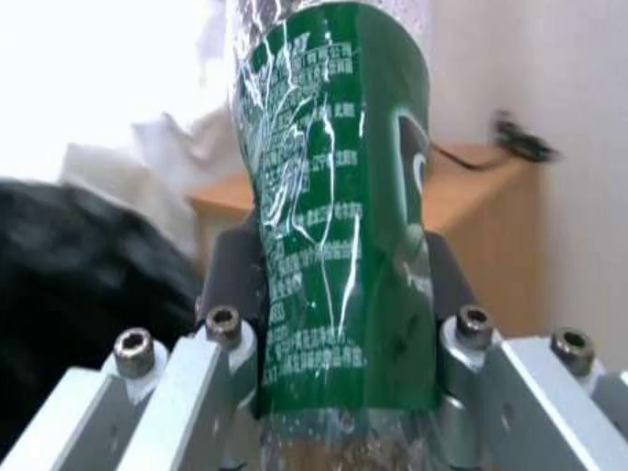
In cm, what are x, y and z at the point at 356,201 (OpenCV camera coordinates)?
(0.9, -0.5, 9.5)

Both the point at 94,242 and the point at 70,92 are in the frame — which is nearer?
the point at 94,242

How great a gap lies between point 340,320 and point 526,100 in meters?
0.688

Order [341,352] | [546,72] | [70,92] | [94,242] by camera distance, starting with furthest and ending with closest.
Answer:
[546,72] → [70,92] → [94,242] → [341,352]

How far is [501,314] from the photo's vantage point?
0.586 m

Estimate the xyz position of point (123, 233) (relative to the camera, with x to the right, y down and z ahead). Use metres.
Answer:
(-0.110, -0.001, 0.248)

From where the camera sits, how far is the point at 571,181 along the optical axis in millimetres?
667

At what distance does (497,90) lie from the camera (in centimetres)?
70.7

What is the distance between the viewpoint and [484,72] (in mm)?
712

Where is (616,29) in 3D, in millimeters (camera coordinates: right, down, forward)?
(386, -198, 595)

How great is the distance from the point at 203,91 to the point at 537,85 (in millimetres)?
524

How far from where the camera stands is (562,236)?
2.273 ft

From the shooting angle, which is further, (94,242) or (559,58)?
(559,58)

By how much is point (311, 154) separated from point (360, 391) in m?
0.039

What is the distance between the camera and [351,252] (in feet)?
0.305

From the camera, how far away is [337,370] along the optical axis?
8.8 centimetres

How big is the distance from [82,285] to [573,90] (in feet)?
2.154

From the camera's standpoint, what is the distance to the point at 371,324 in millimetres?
90

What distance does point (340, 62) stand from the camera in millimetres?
99

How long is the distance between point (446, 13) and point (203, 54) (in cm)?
41.6

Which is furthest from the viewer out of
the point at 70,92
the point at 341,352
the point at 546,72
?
the point at 546,72

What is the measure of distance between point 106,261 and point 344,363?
19.3cm

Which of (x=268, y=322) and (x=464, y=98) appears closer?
(x=268, y=322)
